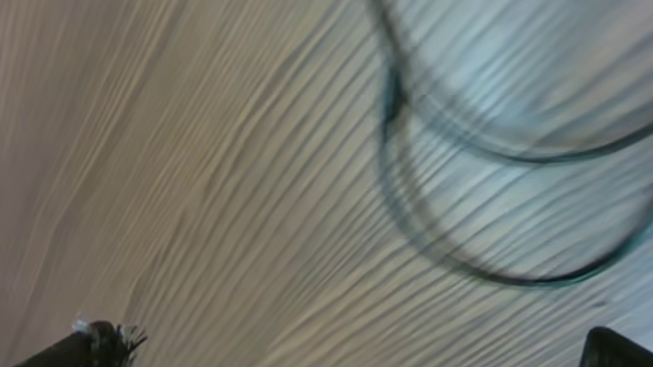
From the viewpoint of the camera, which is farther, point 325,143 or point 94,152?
point 94,152

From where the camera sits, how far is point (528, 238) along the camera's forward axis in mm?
256

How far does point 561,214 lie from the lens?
0.24 metres

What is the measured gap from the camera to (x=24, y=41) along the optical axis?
421 mm

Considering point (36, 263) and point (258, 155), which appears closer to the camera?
point (258, 155)

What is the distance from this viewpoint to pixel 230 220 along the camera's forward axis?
363 millimetres

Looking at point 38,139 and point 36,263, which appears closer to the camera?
point 38,139

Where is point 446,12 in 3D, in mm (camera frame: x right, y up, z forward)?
(61, 87, 241)

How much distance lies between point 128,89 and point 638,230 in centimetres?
34.7

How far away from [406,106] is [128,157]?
0.24 m

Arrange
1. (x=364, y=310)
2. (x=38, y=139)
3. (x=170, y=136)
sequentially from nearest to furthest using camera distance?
(x=364, y=310)
(x=170, y=136)
(x=38, y=139)

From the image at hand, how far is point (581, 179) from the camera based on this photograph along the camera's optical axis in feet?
0.77

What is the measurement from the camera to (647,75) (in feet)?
0.67

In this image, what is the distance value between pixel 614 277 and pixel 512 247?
0.05 meters

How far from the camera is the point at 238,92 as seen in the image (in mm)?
324

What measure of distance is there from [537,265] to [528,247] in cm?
1.1

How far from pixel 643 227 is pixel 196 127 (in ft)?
0.93

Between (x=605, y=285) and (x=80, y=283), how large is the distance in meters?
0.46

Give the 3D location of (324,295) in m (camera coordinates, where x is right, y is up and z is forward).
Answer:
(-0.001, -0.077, 0.341)

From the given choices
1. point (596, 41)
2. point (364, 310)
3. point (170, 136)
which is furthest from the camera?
point (170, 136)

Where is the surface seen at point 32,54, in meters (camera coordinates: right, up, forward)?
(-0.246, 0.108, 0.422)

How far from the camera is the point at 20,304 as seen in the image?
573 millimetres

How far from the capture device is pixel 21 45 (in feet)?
1.40
